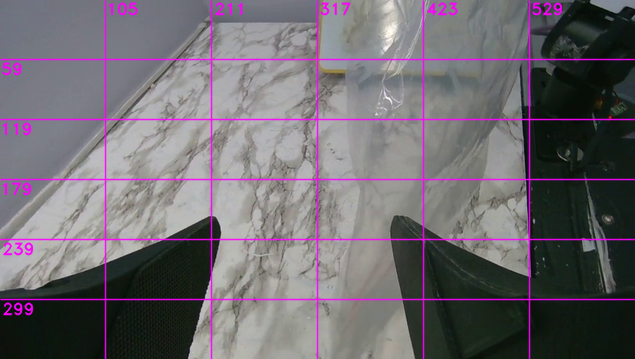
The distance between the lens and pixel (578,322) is 47mm.
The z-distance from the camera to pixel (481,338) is 70mm.
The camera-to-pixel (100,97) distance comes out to 629mm.
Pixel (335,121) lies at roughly 535mm from the camera.
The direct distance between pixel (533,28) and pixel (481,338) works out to 712mm.
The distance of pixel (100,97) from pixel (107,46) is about 100mm.
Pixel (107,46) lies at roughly 625mm from the camera.
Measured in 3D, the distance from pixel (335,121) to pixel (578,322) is 504mm.
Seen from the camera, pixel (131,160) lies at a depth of 553mm.
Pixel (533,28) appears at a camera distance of 594mm.
